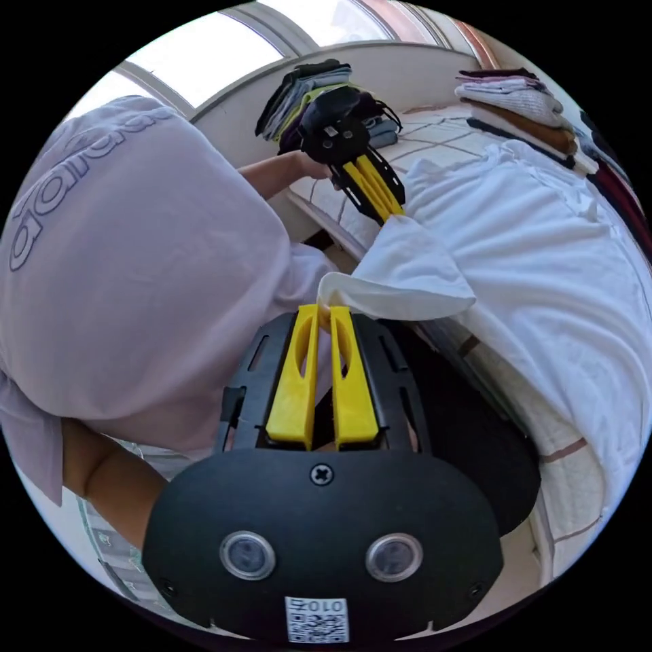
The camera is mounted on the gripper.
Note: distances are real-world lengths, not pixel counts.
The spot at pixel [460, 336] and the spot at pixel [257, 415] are 0.22 metres apart.
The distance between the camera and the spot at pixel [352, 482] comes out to 0.04 metres.
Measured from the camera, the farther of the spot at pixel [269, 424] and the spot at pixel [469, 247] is the spot at pixel [469, 247].
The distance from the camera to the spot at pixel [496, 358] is 0.15 metres.
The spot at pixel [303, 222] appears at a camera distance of 1.08 metres.
